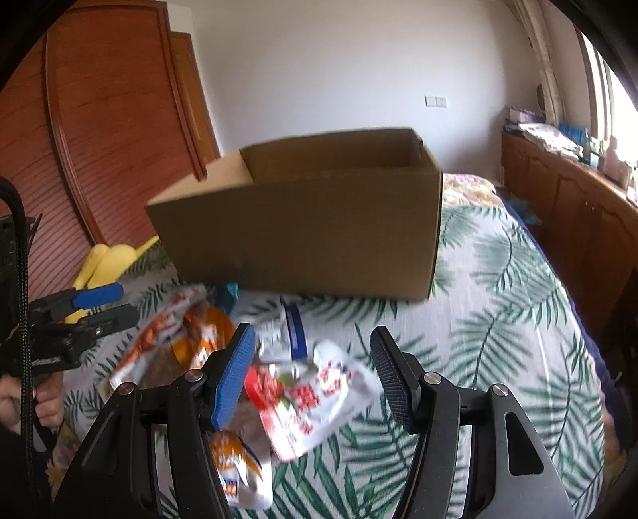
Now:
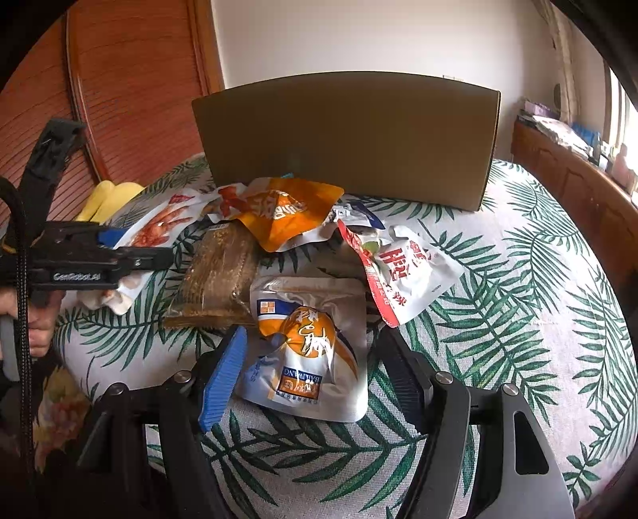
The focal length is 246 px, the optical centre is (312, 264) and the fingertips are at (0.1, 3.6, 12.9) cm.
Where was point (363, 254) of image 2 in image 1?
[268, 397]
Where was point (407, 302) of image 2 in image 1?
[314, 430]
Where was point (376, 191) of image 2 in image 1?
[319, 288]
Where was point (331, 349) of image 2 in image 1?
[242, 462]
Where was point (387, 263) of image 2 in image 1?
[295, 398]
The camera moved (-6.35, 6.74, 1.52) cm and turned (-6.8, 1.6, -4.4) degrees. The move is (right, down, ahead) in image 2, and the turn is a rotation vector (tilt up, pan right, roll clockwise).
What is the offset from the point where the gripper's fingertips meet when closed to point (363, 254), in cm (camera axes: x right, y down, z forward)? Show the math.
Same point in image 1: (268, 397)
Lens distortion: large, but it mostly cancels out here
With the camera's turn undone = (268, 397) rotated by (6.8, -1.6, 4.4) degrees = (255, 358)
Disparity in x = 255 - 363 = -108 px
Pixels from centre = 255 - 312 = -57 px
Depth = (focal length * move right - pixels from centre * move ahead) / disparity = (246 * (-6.35) - (-57) * 1.52) / (-108) = (-1562.1 - (-86.64)) / (-108) = -1475.46 / (-108) = 13.7 cm
Right of the camera = (x - centre x) * depth / focal length = (363 - 312) * 13.7 / 246 = 2.8 cm
Down from the camera = (y - centre y) * depth / focal length = (254 - 264) * 13.7 / 246 = -0.6 cm
From the fingertips = (right, down, depth) - fingertips = (2.8, -0.6, 13.7) - (0.1, 3.6, 12.9) = (2.7, -4.2, 0.8) cm
If I closed now, would that point be between the fingertips? no
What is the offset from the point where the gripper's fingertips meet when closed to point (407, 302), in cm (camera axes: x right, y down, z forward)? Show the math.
Same point in image 1: (314, 430)
Lens distortion: large, but it mostly cancels out here
With the camera's turn undone = (314, 430) rotated by (6.8, -1.6, 4.4) degrees = (296, 390)
Disparity in x = 296 - 407 = -111 px
Pixels from centre = 296 - 312 = -16 px
Depth = (focal length * move right - pixels from centre * move ahead) / disparity = (246 * (-6.35) - (-16) * 1.52) / (-111) = (-1562.1 - (-24.32)) / (-111) = -1537.78 / (-111) = 13.9 cm
Right of the camera ~ 5.7 cm
Down from the camera ~ 2.3 cm
From the fingertips = (right, down, depth) - fingertips = (5.7, 2.3, 13.9) - (0.1, 3.6, 12.9) = (5.6, -1.3, 1.0) cm
If I closed now, would that point be between the fingertips? no
